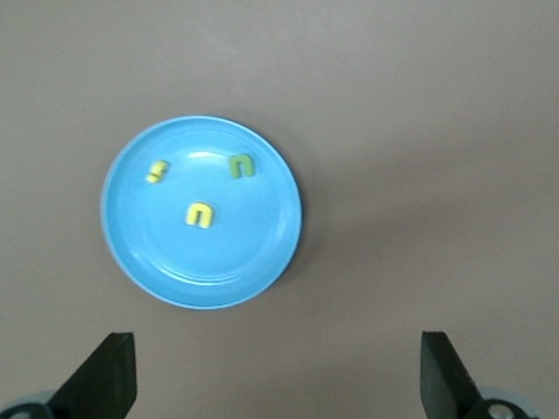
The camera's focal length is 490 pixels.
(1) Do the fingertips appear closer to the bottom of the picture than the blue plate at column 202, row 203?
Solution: Yes
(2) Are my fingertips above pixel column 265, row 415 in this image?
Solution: Yes
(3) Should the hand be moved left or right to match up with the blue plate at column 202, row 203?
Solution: Left
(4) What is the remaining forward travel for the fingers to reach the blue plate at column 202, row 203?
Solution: 12.9 inches
